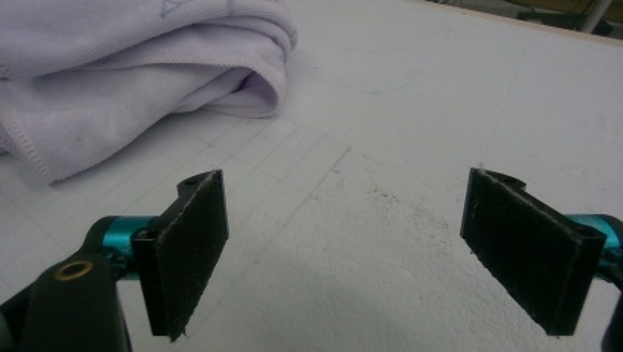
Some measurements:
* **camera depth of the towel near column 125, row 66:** 7.2 inches
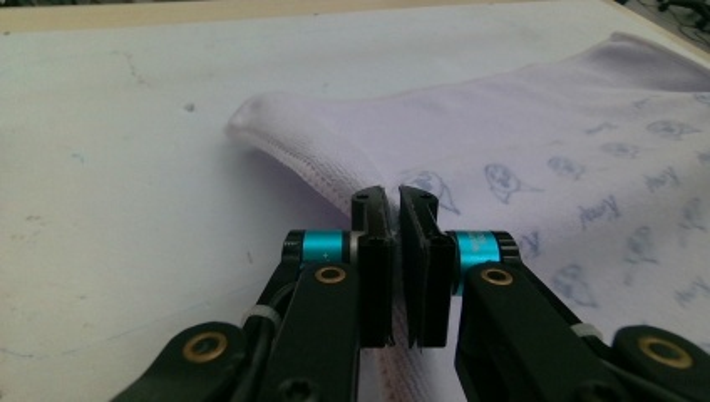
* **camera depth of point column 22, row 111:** 7.0 inches
